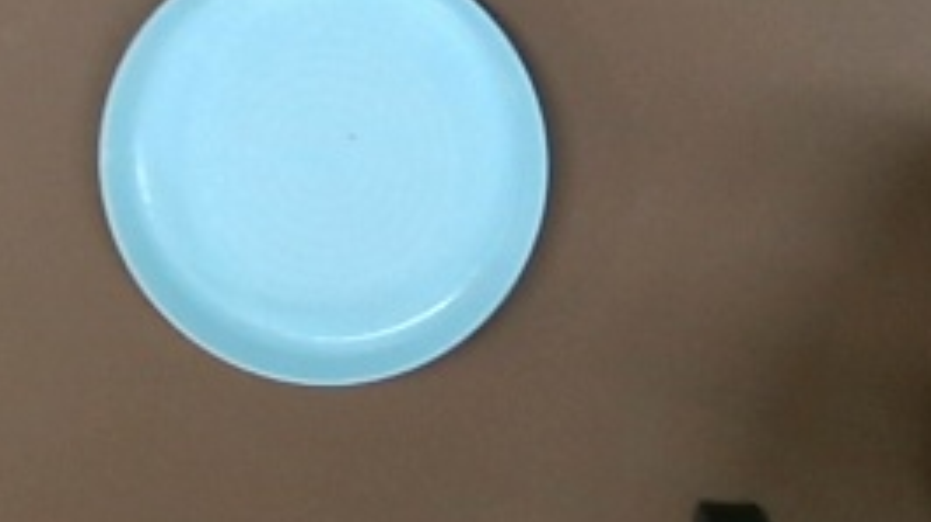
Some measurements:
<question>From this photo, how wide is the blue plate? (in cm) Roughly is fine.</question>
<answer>19 cm.</answer>
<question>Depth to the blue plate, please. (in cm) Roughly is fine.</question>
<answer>57 cm.</answer>
